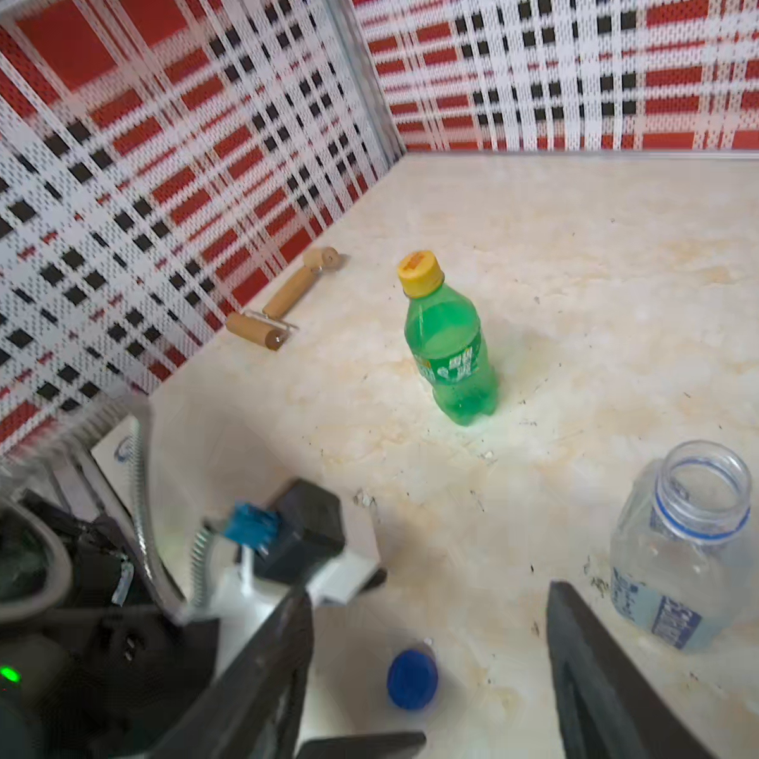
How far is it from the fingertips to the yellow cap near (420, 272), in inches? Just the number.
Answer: 9.2
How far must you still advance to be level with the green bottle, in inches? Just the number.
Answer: 9.4
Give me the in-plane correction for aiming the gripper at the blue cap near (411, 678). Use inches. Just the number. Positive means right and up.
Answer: [-0.6, -8.3]
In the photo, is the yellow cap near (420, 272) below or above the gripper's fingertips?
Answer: above
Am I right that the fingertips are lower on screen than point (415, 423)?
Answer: yes
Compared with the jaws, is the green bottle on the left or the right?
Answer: right
